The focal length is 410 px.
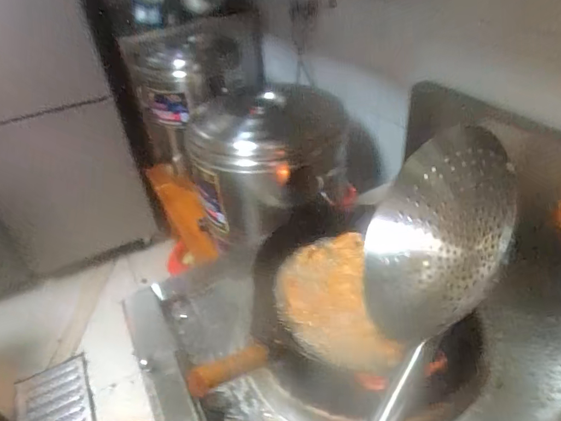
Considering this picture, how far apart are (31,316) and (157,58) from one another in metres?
1.158

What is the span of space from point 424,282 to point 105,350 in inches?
54.97

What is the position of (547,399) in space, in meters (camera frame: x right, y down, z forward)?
(0.415, 0.294, 0.640)

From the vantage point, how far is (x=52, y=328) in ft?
5.342

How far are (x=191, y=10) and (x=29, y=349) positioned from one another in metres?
1.382

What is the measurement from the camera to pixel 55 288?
1.757 m

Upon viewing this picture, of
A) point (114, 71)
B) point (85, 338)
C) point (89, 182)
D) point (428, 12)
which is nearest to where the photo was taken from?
point (428, 12)

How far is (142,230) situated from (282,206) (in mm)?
1131

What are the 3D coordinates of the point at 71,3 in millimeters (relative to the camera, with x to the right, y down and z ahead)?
(-708, -704, 1397)

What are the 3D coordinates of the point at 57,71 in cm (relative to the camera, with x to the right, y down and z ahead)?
(-88.3, -55.0, 162.7)

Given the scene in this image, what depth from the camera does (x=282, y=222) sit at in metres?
1.068

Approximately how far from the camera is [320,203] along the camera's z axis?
1.000m

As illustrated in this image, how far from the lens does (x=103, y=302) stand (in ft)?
5.696

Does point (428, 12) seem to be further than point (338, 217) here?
No

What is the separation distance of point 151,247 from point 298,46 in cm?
115.8

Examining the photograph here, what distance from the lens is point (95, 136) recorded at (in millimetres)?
1840

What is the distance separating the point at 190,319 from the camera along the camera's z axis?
83.4 centimetres

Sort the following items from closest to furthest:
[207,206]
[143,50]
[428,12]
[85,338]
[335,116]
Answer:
1. [428,12]
2. [335,116]
3. [207,206]
4. [143,50]
5. [85,338]

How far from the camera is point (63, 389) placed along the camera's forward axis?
1.459 metres

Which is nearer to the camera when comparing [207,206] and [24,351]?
[207,206]

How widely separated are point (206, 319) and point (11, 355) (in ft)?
3.810

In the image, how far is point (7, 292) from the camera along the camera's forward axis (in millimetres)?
1691

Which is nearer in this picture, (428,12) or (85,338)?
(428,12)
